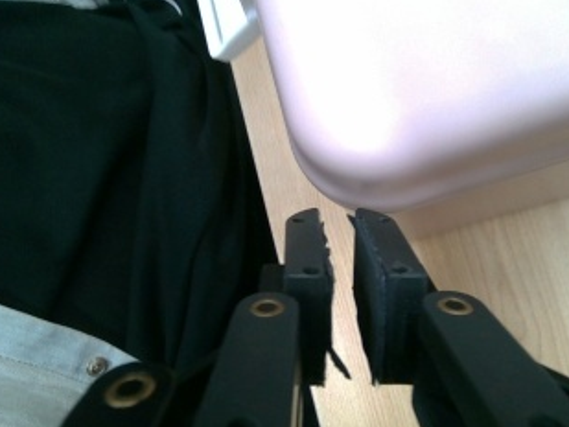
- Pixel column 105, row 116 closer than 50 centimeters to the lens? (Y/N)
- Y
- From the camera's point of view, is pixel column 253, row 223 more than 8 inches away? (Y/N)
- Y
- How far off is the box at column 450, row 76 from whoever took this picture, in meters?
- around 0.100 meters
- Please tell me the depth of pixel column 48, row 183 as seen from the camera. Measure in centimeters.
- around 24.5 centimeters
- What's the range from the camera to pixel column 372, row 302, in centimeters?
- around 8.0 centimeters
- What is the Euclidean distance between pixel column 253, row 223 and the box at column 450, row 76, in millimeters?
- around 181 millimeters
